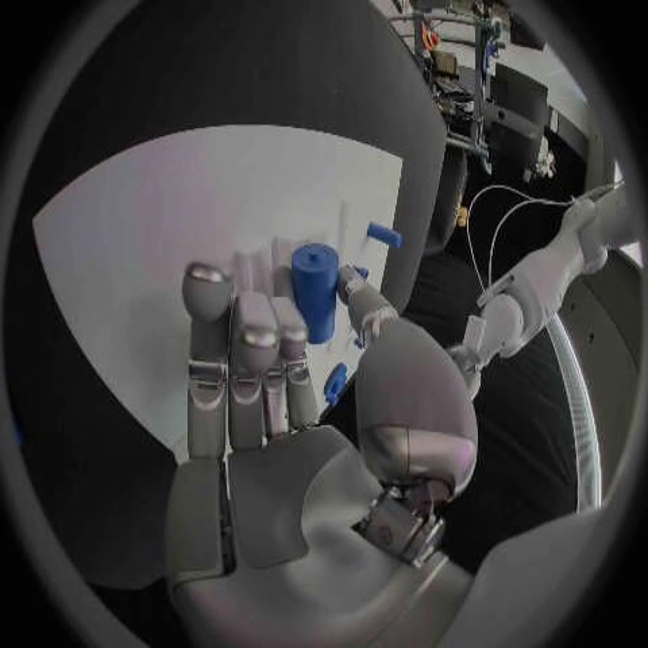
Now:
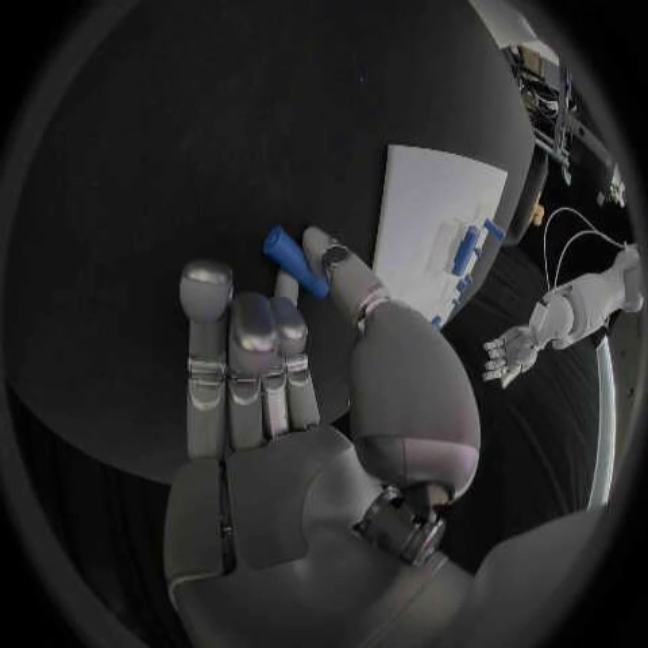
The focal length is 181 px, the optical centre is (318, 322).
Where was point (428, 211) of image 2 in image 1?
[174, 251]
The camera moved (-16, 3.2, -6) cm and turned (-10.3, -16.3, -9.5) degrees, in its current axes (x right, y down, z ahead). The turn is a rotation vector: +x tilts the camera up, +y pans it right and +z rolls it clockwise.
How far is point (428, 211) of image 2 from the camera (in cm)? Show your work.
Same point in image 1: (174, 251)
Lens distortion: too large to triangulate
Estimated depth ≈ 15.0 cm
